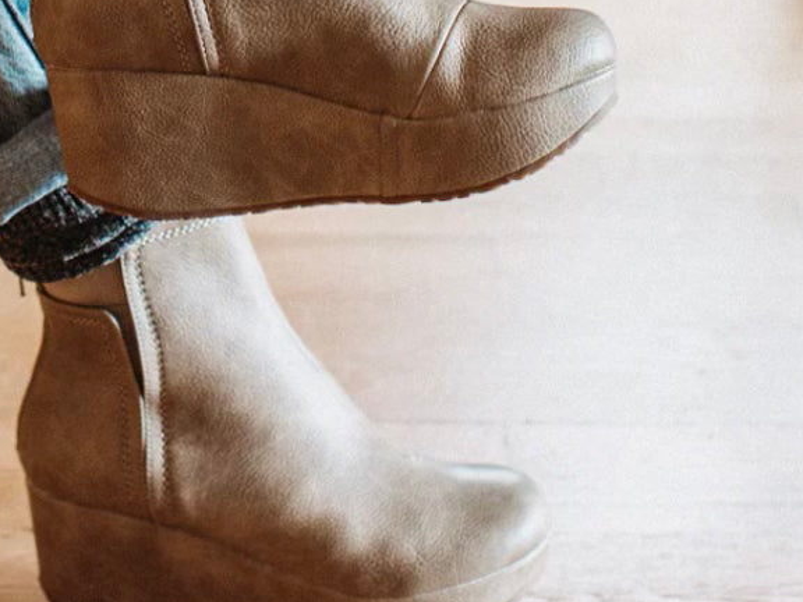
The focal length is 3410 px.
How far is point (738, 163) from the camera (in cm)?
223.7
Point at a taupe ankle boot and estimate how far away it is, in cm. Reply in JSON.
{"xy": [261, 7], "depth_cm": 151.6}
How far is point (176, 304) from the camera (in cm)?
163.9
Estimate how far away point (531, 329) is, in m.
1.993
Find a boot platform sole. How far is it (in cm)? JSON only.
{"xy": [292, 144], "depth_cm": 151.9}
